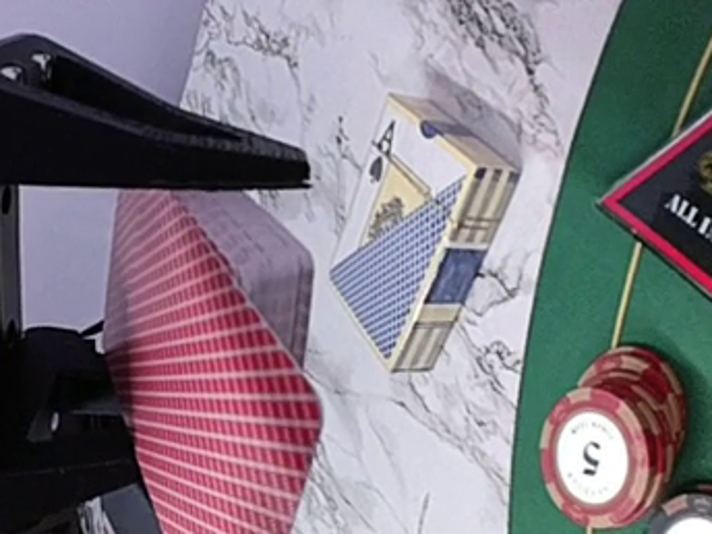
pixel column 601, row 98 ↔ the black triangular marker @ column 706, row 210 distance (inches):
2.3
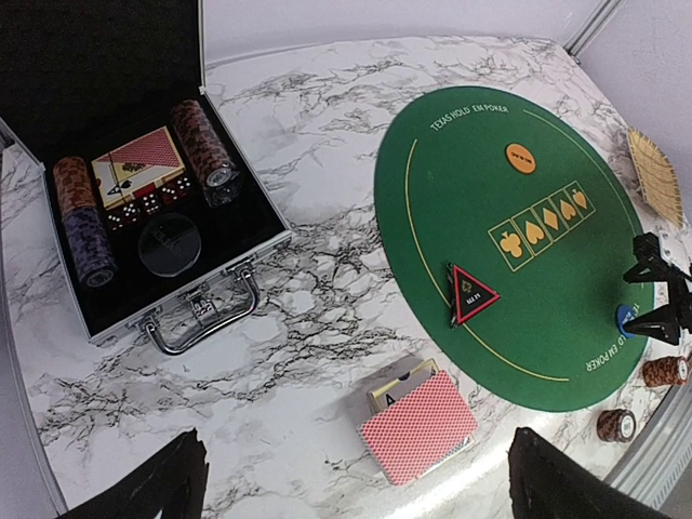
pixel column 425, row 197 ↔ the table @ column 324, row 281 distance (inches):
6.0
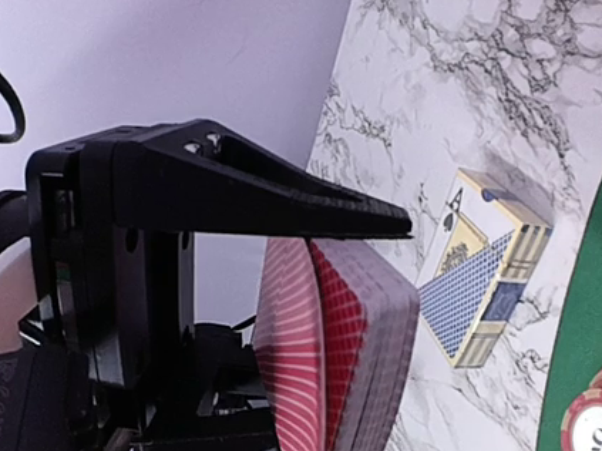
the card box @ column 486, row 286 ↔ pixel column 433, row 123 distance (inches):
5.5
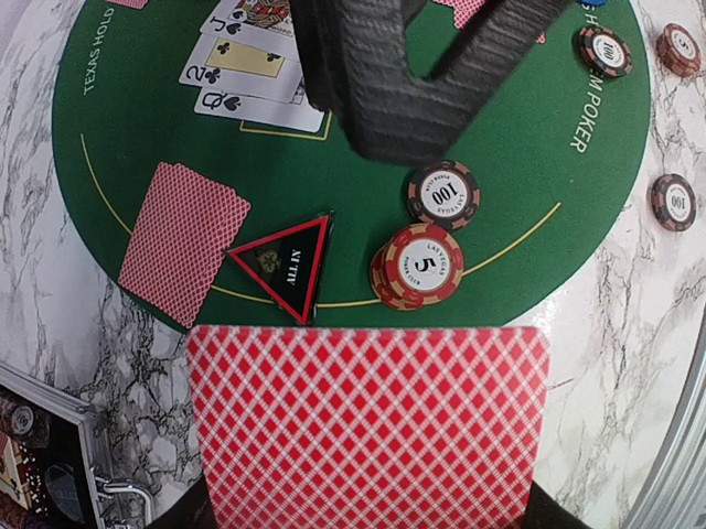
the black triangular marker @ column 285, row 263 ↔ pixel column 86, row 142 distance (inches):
7.6
